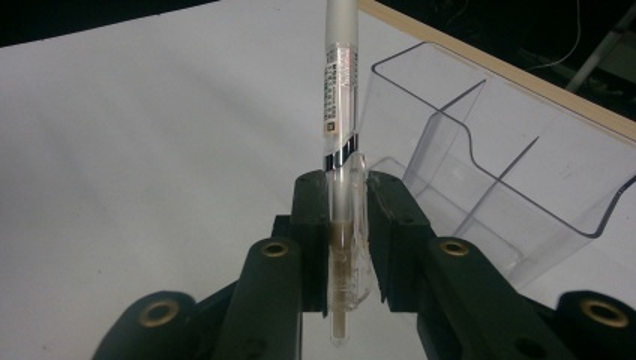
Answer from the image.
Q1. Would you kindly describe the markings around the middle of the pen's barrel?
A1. Dark diagonal bands

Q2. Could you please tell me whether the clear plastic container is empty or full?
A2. The clear plastic container looks empty.

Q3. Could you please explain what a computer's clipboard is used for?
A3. It temporarily holds copied or cut data so that it can be pasted elsewhere.

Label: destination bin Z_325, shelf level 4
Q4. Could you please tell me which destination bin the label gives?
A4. Z_325

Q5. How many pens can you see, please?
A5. Just one

Q6. the depth at the white pen near column 339, row 96? I need it in cm.
A6. 8.9 centimetres from the camera.

Q7. Given the spot at column 374, row 318 and the spot at column 294, row 123, return the one closer to the camera.
A7. Should be the spot at column 374, row 318.

Q8. The spot at column 96, row 269 and the spot at column 66, row 72: which one is nearer to the camera?
A8. The spot at column 96, row 269 is in front.

